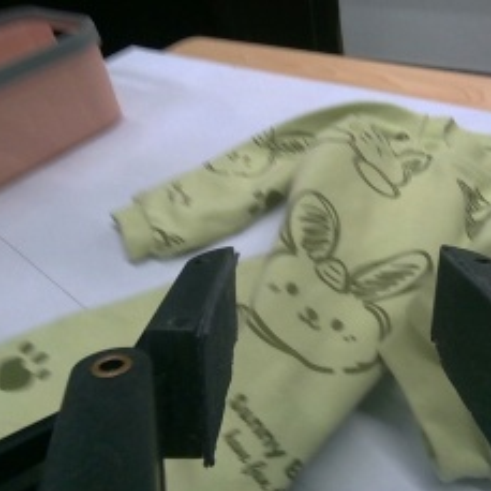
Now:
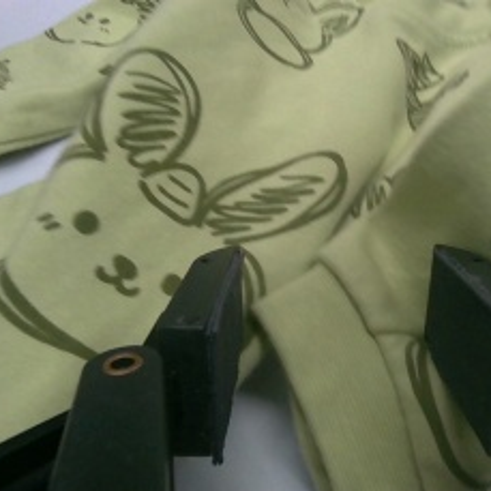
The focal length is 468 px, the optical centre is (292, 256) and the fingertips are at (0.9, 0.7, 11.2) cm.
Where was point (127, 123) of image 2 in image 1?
[305, 234]
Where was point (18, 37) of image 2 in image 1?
[183, 167]
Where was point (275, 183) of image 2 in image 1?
[388, 268]
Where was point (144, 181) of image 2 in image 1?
[317, 267]
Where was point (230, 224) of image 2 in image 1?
[364, 291]
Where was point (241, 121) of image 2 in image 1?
[361, 232]
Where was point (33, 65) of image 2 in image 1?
[202, 189]
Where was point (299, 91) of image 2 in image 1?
[393, 212]
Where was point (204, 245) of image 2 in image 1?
[352, 304]
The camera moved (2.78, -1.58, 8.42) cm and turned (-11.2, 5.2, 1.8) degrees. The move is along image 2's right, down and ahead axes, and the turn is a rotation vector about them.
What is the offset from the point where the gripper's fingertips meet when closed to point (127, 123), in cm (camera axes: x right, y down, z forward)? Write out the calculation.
Match in image 1: (305, 234)
Lens distortion: small
With the camera's turn undone = (305, 234) rotated by (11.2, -5.2, -1.8) degrees = (260, 140)
Disparity in x = 260 - 127 = 133 px
Pixels from centre = 260 - 292 = -32 px
Depth = (focal length × move right - pixels from centre × move ahead) / disparity = (468 × 2.78 - (-32) × 8.42) / 133 = (1301.04 - (-269.44)) / 133 = 1570.48 / 133 = 11.8 cm
Right of the camera = (x - centre x) × depth / focal length = (127 - 292) × 11.8 / 468 = -4.2 cm
Down from the camera = (y - centre y) × depth / focal length = (123 - 256) × 11.8 / 468 = -3.4 cm
From the fingertips = (right, down, depth) - fingertips = (-4.2, -3.4, 11.8) - (0.9, 0.7, 11.2) = (-5.1, -4.1, 0.6) cm
Between the fingers? no
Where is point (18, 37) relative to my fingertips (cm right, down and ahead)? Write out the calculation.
Match in image 1: (183, 167)
Lens distortion: small
With the camera's turn undone = (183, 167) rotated by (11.2, -5.2, -1.8) degrees = (124, 68)
Disparity in x = 124 - 18 = 106 px
Pixels from centre = 124 - 292 = -168 px
Depth = (focal length × move right - pixels from centre × move ahead) / disparity = (468 × 2.78 - (-168) × 8.42) / 106 = (1301.04 - (-1414.56)) / 106 = 2715.6 / 106 = 25.6 cm
Right of the camera ≈ -15.2 cm
Down from the camera ≈ -12.1 cm
From the fingertips = (right, down, depth) - fingertips = (-15.2, -12.1, 25.6) - (0.9, 0.7, 11.2) = (-16.1, -12.8, 14.4) cm
Between the fingers? no
